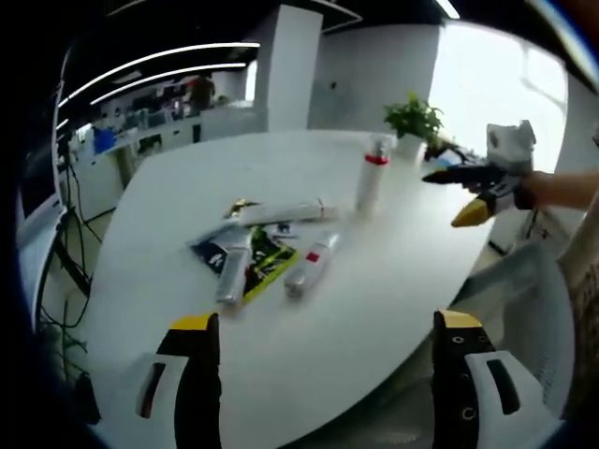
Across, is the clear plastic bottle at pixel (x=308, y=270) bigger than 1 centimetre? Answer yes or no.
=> Yes.
